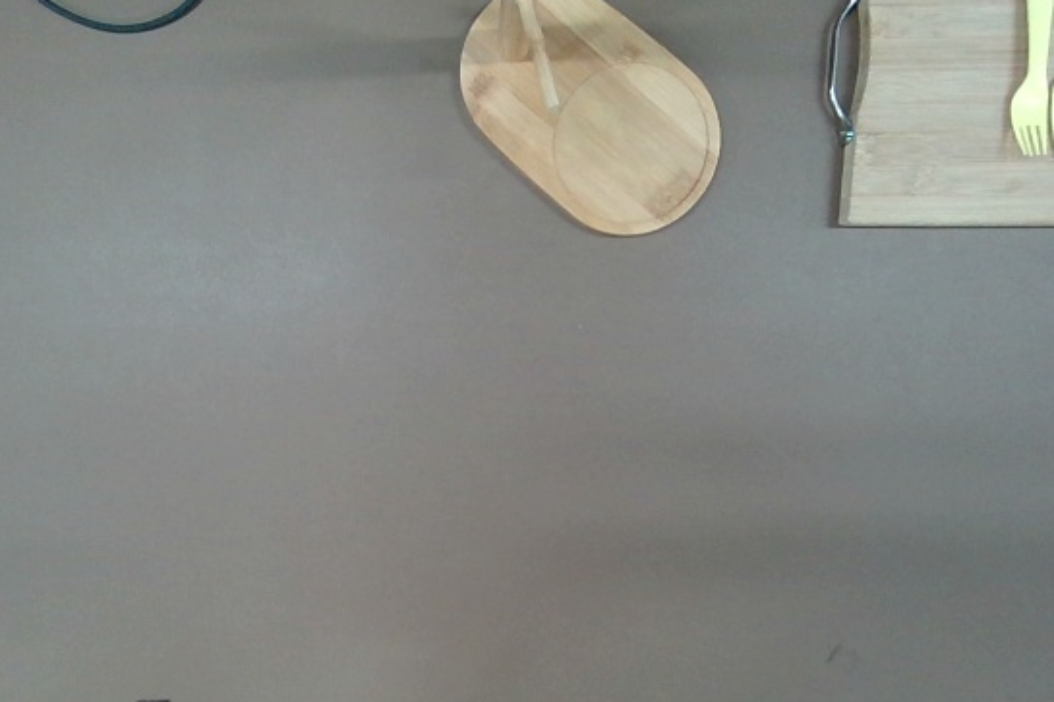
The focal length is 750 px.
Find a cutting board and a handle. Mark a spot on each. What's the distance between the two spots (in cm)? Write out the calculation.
Cutting board: at (625, 151), depth ≈ 57.9 cm
Handle: at (836, 107), depth ≈ 57.1 cm
Gap in the image plane ≈ 16.4 cm
Depth gap = 57.9 - 57.1 = 0.8 cm
Distance = sqrt(gap in the image plane^2 + depth gap^2) = sqrt(16.4^2 + 0.8^2) = 16.4 cm
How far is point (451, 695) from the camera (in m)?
0.667
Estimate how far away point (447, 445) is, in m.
0.632
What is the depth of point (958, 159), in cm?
56.3
